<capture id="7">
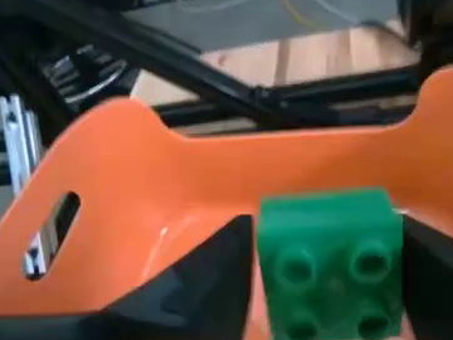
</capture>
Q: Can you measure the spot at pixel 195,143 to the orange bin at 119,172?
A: 5.8 cm
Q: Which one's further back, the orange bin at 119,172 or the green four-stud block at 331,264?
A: The orange bin
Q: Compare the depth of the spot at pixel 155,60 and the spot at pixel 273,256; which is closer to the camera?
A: The spot at pixel 273,256
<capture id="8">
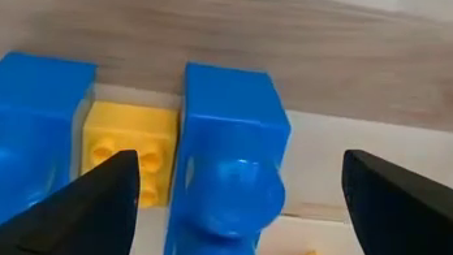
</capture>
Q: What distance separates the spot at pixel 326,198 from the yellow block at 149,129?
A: 9.5 cm
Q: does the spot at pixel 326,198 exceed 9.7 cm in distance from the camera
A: Yes
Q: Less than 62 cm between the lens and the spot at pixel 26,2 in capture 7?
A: Yes
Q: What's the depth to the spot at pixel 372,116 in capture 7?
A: 33.3 cm
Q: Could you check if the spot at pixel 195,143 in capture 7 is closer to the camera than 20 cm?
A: No
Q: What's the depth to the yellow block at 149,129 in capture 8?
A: 14.7 cm
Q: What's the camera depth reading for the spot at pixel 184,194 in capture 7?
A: 32.6 cm
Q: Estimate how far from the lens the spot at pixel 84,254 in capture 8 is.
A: 7.2 cm
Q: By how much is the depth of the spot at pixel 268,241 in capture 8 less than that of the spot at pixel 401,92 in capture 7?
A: 14.0 cm
